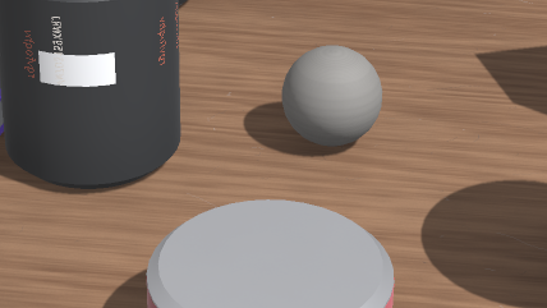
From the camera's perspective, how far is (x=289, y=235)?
0.54m

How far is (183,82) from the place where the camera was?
703 millimetres

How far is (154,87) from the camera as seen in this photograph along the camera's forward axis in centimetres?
61.0

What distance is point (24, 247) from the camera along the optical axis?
59.3cm

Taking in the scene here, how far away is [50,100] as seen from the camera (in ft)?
1.97

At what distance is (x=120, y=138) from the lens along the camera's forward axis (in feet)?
2.00

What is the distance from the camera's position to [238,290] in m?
0.51

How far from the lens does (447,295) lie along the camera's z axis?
57.0 cm
